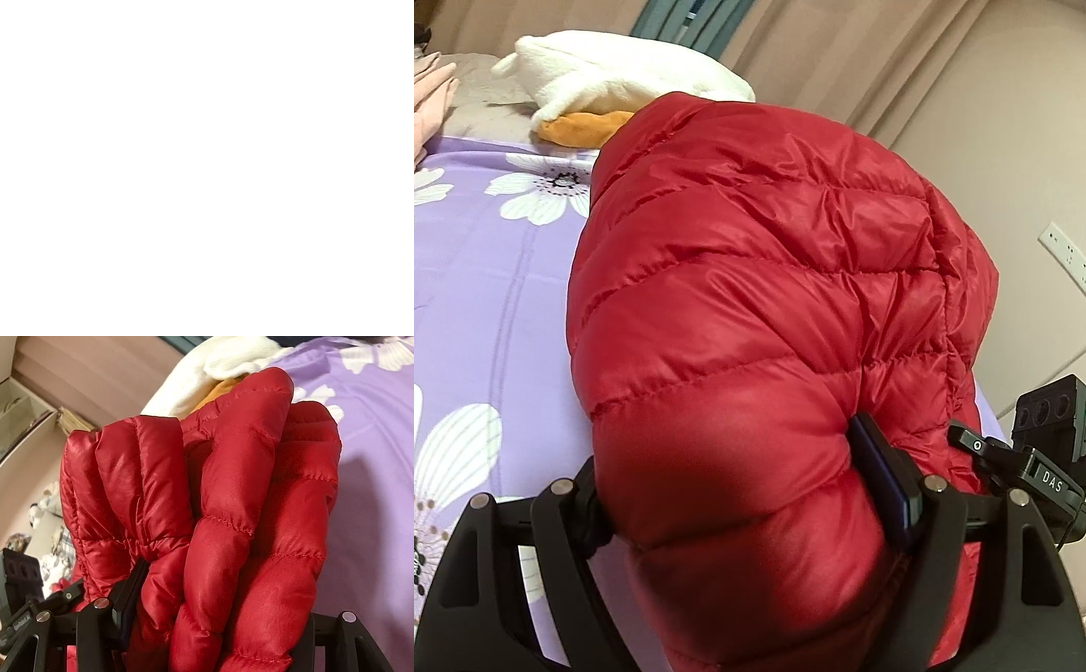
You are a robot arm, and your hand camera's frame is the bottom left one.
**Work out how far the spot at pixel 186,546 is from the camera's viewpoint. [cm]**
About 9.1 cm

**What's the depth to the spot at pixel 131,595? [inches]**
About 3.2 in

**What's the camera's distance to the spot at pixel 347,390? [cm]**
About 18.7 cm

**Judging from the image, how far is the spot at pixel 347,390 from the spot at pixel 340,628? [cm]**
About 25.2 cm

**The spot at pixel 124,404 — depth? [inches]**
About 51.2 in

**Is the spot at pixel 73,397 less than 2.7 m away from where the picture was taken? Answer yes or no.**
Yes

